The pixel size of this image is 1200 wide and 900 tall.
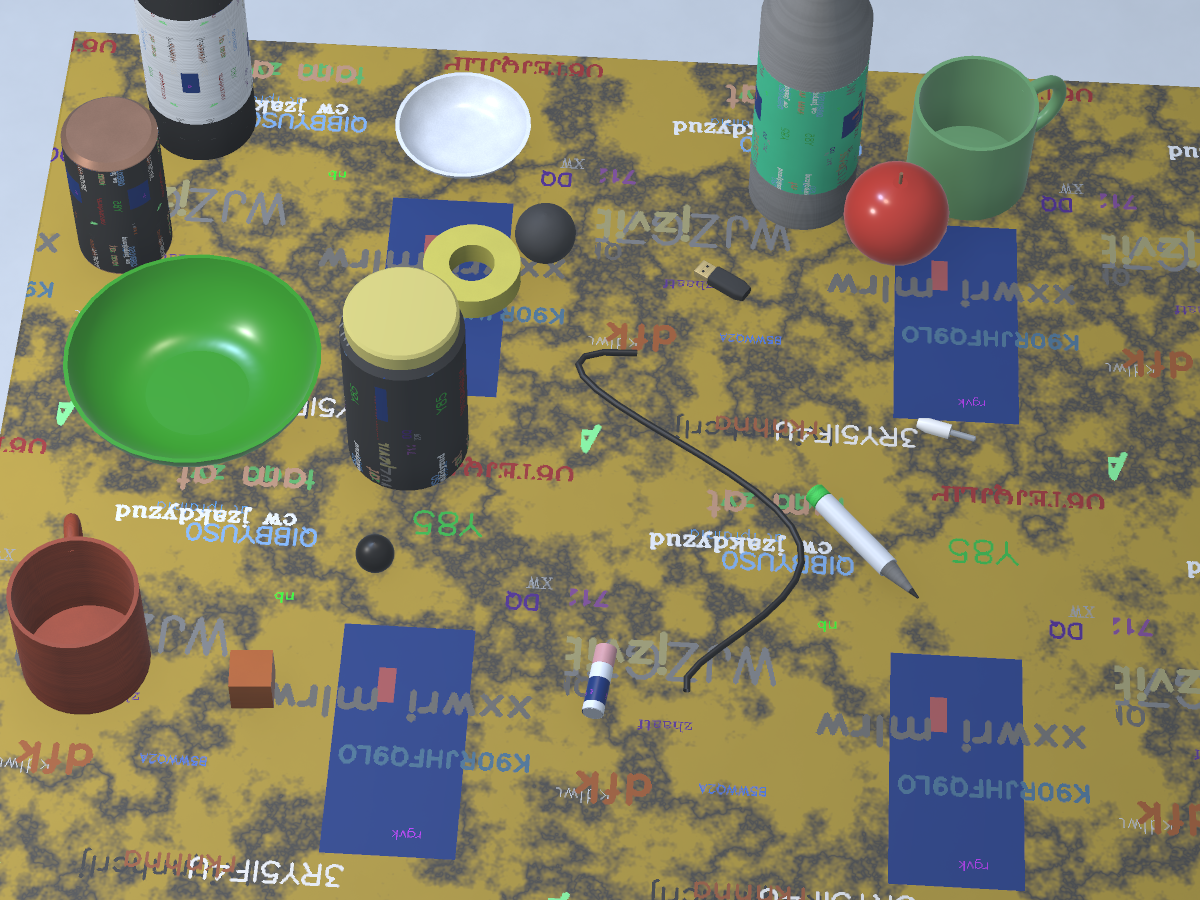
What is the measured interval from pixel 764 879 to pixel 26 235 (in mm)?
1432

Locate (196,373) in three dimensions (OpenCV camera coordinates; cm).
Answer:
(-27.8, -5.3, 246.6)

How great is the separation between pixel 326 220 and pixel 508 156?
5.46 inches

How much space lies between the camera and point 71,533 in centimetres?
230.8

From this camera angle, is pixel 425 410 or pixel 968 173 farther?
pixel 968 173

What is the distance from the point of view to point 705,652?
234.7 cm

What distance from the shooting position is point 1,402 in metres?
3.324

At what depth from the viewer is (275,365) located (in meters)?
2.463

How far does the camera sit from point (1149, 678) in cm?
234.0

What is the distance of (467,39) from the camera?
3583 mm

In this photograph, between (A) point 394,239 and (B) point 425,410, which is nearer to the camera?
(B) point 425,410

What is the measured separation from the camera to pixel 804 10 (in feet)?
7.807

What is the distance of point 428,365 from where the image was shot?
2.308 m

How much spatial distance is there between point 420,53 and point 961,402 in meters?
0.492

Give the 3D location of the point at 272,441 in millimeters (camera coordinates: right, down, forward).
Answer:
(-223, -6, 2439)

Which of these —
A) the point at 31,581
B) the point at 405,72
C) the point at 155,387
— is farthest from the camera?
the point at 405,72

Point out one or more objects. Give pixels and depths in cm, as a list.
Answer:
- battery (599, 681): 231.7 cm

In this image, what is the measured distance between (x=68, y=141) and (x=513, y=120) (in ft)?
1.112
